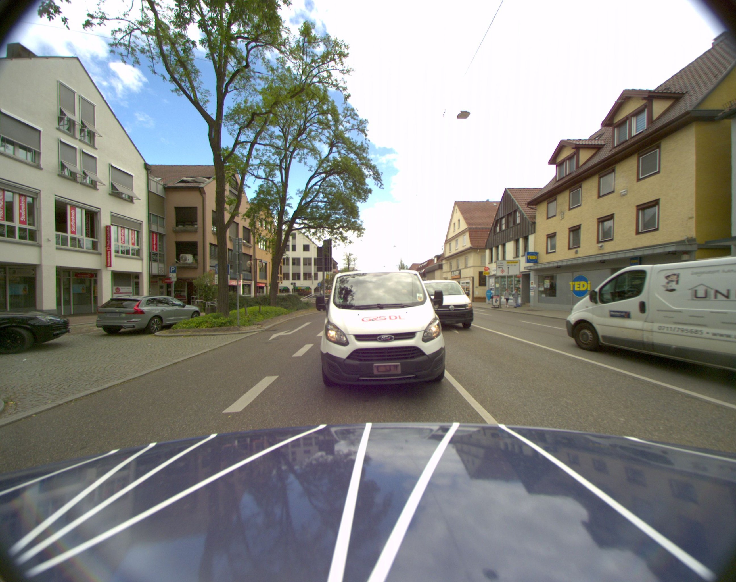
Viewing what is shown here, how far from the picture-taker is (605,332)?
18.3 feet

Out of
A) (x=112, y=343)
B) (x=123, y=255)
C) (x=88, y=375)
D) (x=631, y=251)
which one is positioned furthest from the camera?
(x=123, y=255)

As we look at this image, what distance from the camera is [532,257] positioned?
68.0ft

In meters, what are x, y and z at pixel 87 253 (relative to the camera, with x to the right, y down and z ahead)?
(-17.84, -2.57, 16.37)

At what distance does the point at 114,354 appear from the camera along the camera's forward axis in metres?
7.82

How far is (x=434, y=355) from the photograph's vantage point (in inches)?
140

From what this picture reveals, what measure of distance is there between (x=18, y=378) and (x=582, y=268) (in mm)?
24343

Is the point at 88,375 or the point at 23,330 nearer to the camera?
the point at 88,375

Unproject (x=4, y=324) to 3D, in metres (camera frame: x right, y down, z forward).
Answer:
(-10.22, 0.87, 7.25)

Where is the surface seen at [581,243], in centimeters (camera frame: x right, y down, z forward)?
(1380, -326, 1682)

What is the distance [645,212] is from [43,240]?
3179 cm

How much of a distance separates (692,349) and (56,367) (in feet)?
43.7

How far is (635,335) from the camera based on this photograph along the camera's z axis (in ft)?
16.2

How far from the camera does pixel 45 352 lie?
8285 millimetres

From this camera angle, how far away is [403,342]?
3.40 m

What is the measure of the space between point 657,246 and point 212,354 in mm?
19423

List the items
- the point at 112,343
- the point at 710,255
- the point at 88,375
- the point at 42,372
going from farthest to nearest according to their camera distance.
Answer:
the point at 710,255, the point at 112,343, the point at 42,372, the point at 88,375

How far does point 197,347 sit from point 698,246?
20.0 m

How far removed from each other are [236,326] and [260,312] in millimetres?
3272

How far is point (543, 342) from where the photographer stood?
7752mm

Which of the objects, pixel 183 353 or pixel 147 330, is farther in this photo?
pixel 147 330

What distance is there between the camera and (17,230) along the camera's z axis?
13.2m

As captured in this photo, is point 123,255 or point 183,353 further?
point 123,255
